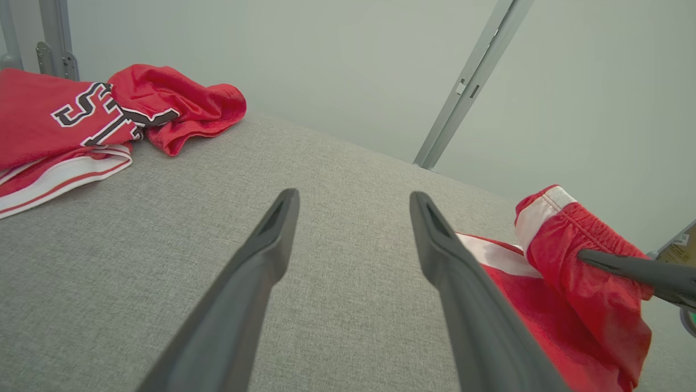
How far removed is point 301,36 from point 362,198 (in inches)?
15.98

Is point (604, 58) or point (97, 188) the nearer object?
point (97, 188)

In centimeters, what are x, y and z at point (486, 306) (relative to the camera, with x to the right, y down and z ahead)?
(3.4, 2.7, 6.8)

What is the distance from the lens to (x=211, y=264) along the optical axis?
7.74 inches

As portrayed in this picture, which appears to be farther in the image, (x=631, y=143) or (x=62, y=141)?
(x=631, y=143)

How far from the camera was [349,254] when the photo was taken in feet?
0.81

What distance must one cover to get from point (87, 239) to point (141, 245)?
0.108 feet

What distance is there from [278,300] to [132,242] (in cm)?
10.9

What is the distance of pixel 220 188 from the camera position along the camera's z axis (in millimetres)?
254

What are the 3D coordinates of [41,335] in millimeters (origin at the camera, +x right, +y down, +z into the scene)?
(-163, 74, 136)

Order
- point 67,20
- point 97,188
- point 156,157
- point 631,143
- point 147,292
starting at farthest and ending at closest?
point 631,143 → point 67,20 → point 156,157 → point 97,188 → point 147,292

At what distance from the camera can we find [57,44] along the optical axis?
527 millimetres

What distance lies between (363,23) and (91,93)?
0.47 m

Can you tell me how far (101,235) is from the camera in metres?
0.18

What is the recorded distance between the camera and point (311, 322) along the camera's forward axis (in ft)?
0.63

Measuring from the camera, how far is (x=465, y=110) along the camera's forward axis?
26.64 inches

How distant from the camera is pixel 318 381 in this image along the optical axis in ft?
0.55

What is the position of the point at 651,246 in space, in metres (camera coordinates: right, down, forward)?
(1.037, 0.175, 0.905)

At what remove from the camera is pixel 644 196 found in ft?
2.60

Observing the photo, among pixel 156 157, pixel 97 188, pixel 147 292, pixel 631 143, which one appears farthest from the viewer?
pixel 631 143

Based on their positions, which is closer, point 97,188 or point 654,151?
point 97,188

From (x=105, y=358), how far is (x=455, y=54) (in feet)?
2.30

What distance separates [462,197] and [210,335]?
400 millimetres
